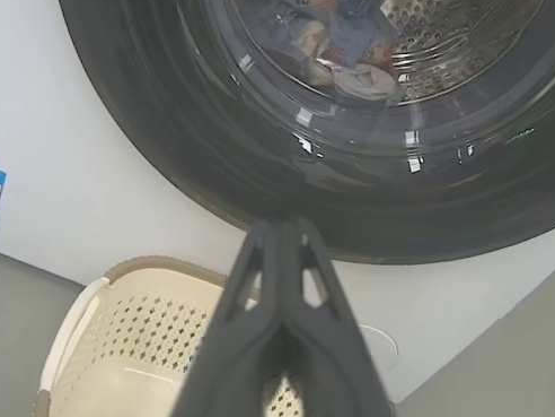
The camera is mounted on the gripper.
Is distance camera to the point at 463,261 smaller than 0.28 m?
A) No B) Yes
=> A) No
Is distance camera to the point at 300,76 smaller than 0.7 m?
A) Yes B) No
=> A) Yes
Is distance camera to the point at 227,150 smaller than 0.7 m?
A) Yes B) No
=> A) Yes
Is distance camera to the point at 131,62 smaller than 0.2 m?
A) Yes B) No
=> B) No
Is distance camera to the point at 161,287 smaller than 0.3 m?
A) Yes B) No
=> B) No
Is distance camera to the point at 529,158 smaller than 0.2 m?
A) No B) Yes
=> A) No
